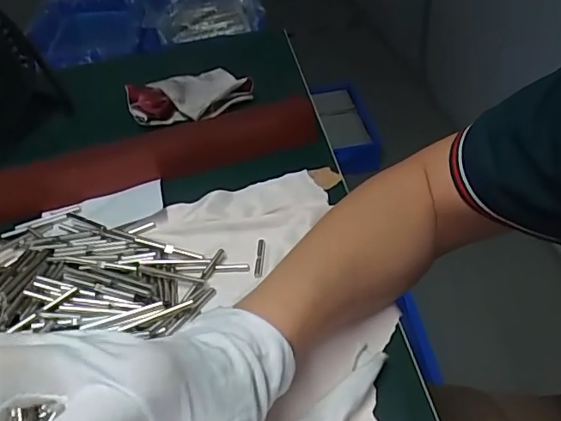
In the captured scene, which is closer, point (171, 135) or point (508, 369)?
point (171, 135)

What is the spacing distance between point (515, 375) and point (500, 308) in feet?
0.218

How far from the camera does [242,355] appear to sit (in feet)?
0.751

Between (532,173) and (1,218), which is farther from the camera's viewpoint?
(1,218)

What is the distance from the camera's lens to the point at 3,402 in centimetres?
17.4

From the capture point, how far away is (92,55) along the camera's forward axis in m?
1.294

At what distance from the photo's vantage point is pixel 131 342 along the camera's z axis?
195 millimetres

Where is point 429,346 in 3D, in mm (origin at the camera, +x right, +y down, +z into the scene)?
(146, 133, 504)

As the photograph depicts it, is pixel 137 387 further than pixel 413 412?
No

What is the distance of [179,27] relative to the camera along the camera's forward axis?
1.393 m

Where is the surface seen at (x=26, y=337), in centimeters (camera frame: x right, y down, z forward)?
(-9.6, 4.8, 19.7)

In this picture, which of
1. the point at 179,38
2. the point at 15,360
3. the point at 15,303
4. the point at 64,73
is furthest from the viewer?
the point at 179,38

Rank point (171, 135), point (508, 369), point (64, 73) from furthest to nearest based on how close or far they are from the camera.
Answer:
point (64, 73)
point (508, 369)
point (171, 135)

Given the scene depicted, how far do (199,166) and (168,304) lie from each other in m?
0.151

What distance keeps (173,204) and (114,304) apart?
4.27 inches

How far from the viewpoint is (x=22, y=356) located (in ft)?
0.599

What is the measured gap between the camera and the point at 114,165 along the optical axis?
449 millimetres

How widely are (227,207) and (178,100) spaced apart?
0.549 feet

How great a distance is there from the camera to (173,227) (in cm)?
41.2

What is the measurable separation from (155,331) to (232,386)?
0.442ft

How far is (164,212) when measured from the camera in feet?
1.391

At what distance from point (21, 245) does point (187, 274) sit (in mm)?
147

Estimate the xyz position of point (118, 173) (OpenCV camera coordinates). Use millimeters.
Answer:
(-140, -32, 452)
